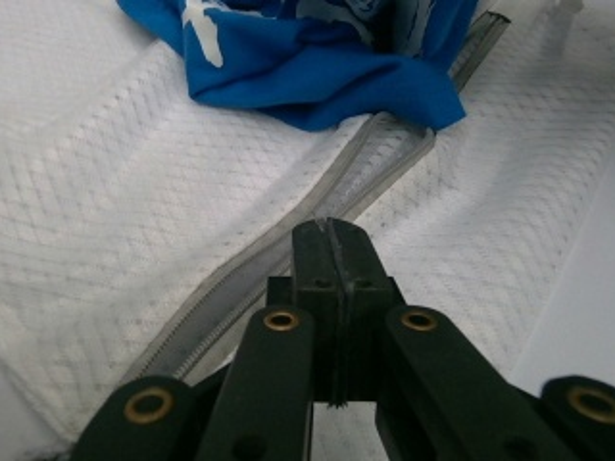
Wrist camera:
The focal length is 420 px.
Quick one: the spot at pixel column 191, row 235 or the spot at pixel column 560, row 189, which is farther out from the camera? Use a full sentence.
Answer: Of the spot at pixel column 560, row 189 and the spot at pixel column 191, row 235, the camera is farther from the spot at pixel column 560, row 189.
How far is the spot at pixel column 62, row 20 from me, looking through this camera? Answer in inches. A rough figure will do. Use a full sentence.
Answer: From where the picture was taken, the spot at pixel column 62, row 20 is about 8 inches away.
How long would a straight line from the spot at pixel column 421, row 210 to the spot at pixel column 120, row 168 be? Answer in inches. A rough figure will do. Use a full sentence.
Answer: The distance of the spot at pixel column 421, row 210 from the spot at pixel column 120, row 168 is about 5 inches.
